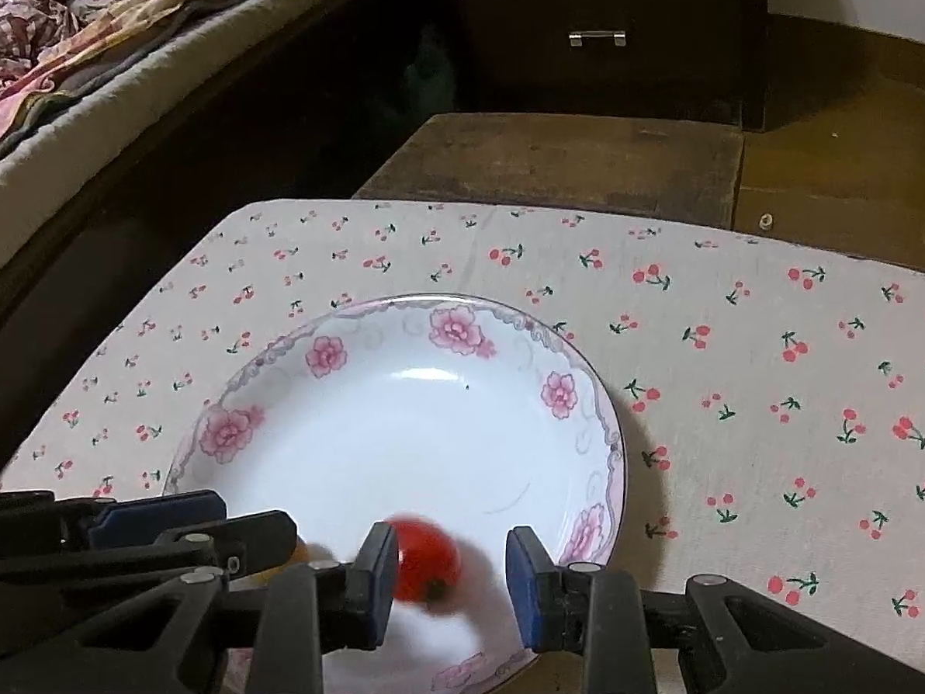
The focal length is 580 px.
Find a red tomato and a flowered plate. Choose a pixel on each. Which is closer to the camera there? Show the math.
Red tomato: pixel (428, 567), depth ≈ 19.6 cm
Flowered plate: pixel (454, 413), depth ≈ 24.8 cm
Compare the depths: 19.6 < 24.8
Closer to the camera: red tomato
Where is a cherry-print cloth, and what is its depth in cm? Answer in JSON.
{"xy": [847, 438], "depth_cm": 19.6}
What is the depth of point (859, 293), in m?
0.230
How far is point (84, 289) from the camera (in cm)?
39.6
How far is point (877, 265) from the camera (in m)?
0.233
